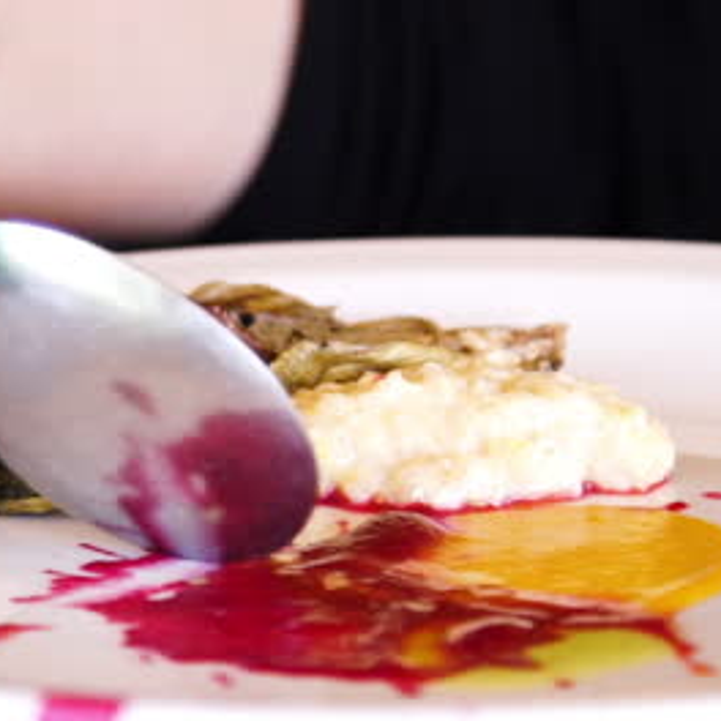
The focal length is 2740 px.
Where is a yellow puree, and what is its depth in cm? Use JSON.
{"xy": [594, 572], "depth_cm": 39.2}
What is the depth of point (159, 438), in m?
0.391
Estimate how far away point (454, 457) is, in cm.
43.1
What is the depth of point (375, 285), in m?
0.531
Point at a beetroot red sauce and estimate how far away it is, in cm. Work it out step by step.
Pixel: (350, 613)
Edges: (50, 596), (689, 645)
Apparent span = √((689 − 50)² + (645 − 596)²) = 641 px
Real span ≈ 8.6 cm
Distance = focal length × real span / apparent span = 2740 × 8.6 / 641 = 36.8 cm
